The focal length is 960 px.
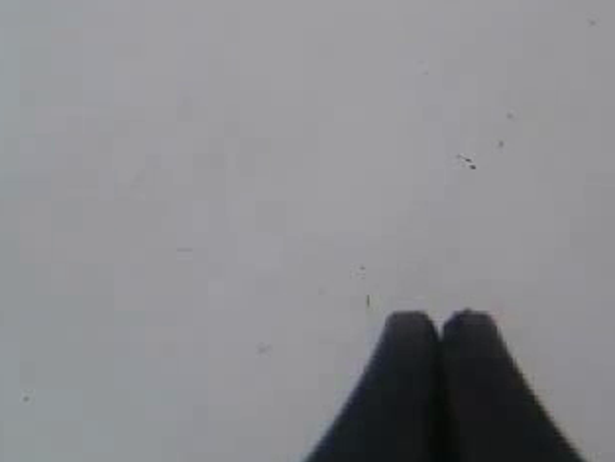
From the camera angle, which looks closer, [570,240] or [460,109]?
[570,240]

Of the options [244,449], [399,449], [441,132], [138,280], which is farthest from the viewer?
[441,132]

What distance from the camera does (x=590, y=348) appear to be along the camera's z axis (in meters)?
0.295

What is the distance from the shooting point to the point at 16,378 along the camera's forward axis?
29.2 centimetres

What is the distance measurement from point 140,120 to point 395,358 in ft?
0.845

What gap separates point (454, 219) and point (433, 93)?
5.7 cm

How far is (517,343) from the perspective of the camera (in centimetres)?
29.6

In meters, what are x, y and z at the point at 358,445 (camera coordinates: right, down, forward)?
(0.005, 0.019, 0.088)

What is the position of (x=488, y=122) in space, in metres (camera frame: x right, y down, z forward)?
(0.066, -0.039, 0.346)

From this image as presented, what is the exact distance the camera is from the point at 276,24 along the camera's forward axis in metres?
0.374

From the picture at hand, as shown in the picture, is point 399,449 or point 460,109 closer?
point 399,449

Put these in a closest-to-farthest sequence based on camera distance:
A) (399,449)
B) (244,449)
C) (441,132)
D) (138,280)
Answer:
(399,449) < (244,449) < (138,280) < (441,132)

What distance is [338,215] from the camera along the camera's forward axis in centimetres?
32.3

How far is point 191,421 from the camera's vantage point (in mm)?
284

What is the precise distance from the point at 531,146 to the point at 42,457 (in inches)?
7.26

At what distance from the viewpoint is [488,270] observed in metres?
0.311

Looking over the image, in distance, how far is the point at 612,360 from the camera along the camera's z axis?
292 millimetres

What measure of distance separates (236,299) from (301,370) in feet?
0.102

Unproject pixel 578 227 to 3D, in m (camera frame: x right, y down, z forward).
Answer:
(0.091, -0.001, 0.320)

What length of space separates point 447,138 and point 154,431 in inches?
5.48

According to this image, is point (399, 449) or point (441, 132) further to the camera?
point (441, 132)

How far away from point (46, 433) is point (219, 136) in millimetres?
112

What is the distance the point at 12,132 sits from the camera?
34.3cm
